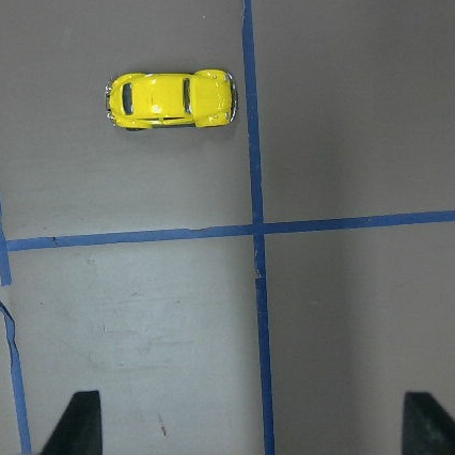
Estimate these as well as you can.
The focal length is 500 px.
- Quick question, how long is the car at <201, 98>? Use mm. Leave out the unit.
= 112
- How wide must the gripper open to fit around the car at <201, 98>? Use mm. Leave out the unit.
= 43
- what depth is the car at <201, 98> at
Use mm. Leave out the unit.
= 414
